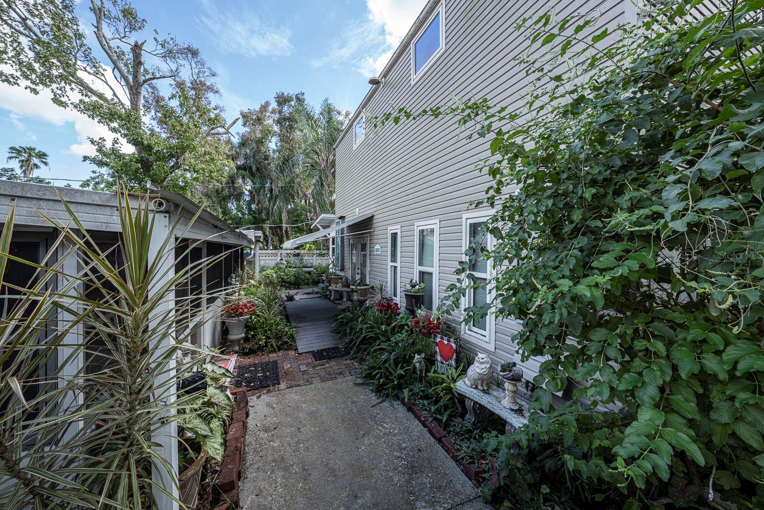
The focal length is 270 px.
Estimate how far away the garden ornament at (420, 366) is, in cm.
388.7
